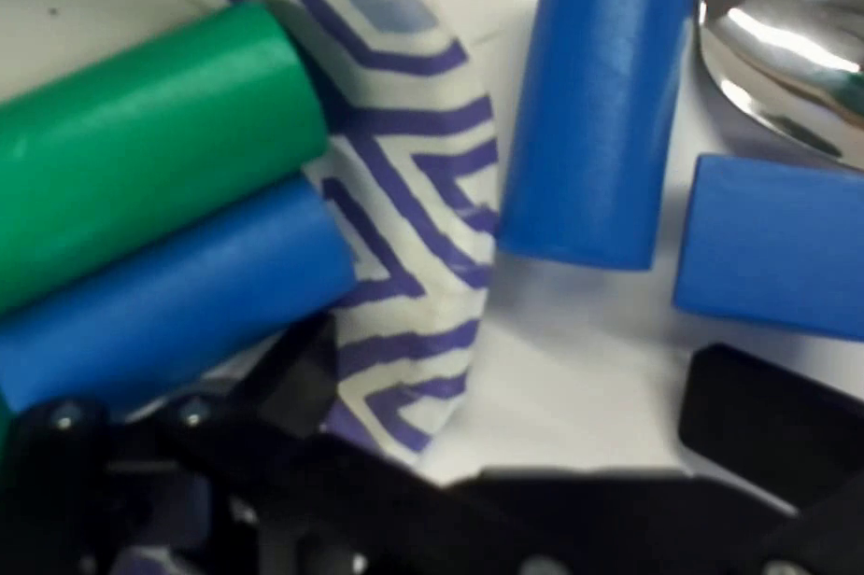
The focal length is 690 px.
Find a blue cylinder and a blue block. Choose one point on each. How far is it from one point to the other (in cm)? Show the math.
Blue cylinder: at (598, 98), depth ≈ 12.7 cm
Blue block: at (792, 248), depth ≈ 12.5 cm
Offset in the image plane ≈ 4.5 cm
Depth offset = 12.7 - 12.5 = 0.2 cm
Distance = sqrt(offset in the image plane^2 + depth offset^2) = sqrt(4.5^2 + 0.2^2) = 4.5 cm
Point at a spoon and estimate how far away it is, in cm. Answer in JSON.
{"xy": [821, 61], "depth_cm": 14.3}
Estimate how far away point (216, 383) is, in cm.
14.0
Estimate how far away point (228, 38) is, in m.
0.121
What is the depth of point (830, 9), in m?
0.144
